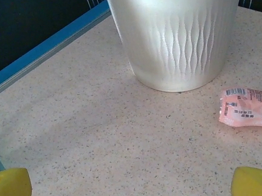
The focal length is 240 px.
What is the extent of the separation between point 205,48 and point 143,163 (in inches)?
9.07

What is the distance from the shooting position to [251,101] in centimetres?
39.1

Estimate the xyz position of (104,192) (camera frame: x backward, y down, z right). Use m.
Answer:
(-0.402, 0.159, -0.044)

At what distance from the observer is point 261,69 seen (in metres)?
0.504

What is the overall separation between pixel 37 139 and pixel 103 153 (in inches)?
6.11

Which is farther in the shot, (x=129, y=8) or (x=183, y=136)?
(x=183, y=136)

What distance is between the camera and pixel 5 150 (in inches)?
19.54

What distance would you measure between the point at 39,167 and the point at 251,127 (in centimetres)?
40.0

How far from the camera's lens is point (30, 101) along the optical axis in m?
0.574

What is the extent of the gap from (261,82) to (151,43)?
24.9cm

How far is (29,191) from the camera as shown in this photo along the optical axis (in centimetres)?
9.4

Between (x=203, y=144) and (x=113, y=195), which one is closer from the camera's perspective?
(x=113, y=195)

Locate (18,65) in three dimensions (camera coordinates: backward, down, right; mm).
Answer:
(-716, -99, -344)

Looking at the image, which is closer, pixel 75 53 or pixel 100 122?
pixel 100 122

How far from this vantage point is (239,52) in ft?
1.795

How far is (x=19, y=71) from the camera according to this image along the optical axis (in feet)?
2.259

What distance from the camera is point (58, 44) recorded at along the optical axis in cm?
74.5

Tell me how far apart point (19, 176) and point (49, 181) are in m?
0.386

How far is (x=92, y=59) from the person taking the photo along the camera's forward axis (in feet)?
2.075

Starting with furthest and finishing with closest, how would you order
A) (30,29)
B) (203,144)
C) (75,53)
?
1. (30,29)
2. (75,53)
3. (203,144)

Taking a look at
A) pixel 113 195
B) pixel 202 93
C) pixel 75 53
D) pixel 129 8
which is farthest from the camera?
pixel 75 53

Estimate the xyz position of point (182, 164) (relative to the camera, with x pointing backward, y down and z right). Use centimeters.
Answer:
(-40.9, 11.2, 8.8)

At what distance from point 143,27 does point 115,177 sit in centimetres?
25.9
